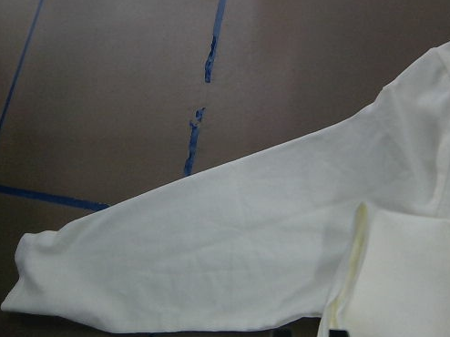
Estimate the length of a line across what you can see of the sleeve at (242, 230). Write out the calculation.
True span ≈ 14.9 cm
Opposite edges: (214, 169), (284, 322)
Span in pixels = √((284 − 214)² + (322 − 169)²) = 168 px
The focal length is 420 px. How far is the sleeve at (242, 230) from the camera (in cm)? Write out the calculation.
Depth = focal length × true span ÷ span in pixels = 420 × 14.9 ÷ 168 = 37.2 cm
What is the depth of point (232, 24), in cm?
44.9
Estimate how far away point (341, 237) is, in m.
0.32
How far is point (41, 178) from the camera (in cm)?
54.9
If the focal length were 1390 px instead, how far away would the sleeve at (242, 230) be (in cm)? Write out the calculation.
Depth = focal length × true span ÷ span in pixels = 1390 × 14.9 ÷ 168 = 123.3 cm
